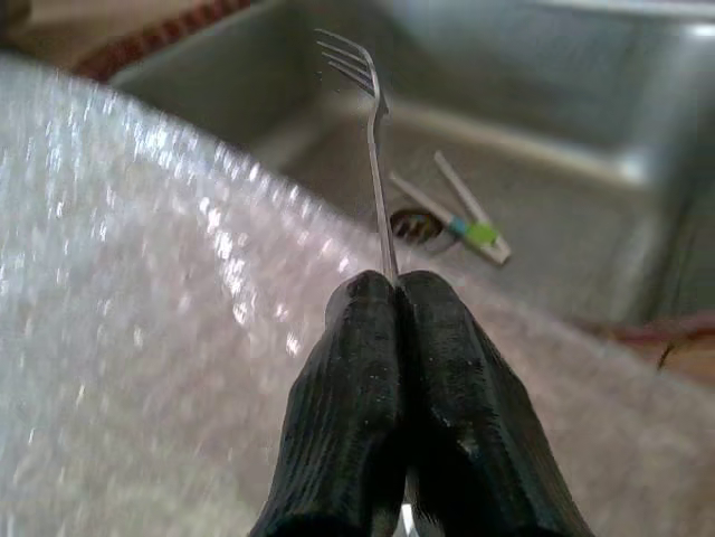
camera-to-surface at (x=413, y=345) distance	7.1 centimeters.
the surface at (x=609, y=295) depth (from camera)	33.7 centimeters.
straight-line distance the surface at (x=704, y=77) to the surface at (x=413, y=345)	36.5 centimeters.
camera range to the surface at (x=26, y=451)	11.3 centimeters.
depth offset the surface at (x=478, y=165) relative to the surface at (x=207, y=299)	30.9 centimeters.
